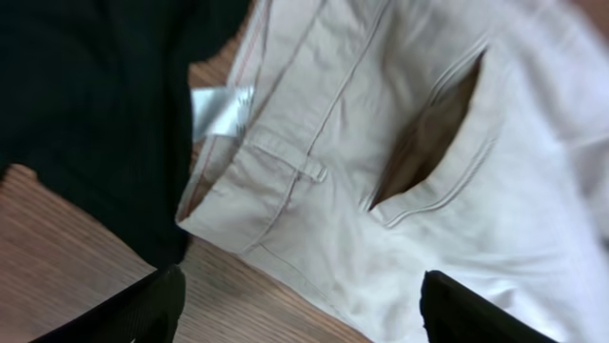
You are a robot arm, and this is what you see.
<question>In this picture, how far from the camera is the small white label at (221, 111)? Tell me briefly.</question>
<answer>Around 21.3 cm.</answer>
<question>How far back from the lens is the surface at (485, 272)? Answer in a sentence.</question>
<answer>Its depth is about 24.0 cm.</answer>
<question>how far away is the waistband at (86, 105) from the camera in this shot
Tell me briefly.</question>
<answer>Roughly 18.6 cm.</answer>
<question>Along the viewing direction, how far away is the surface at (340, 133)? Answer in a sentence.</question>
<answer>Its depth is about 22.6 cm.</answer>
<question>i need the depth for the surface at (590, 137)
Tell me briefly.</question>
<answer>Around 25.8 cm.</answer>
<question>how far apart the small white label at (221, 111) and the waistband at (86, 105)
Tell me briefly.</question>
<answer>Close to 8.0 cm.</answer>
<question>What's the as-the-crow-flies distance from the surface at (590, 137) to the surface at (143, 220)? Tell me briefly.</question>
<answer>Just about 35.5 cm.</answer>
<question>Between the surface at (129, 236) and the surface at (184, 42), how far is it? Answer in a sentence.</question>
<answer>My estimate is 12.8 cm.</answer>
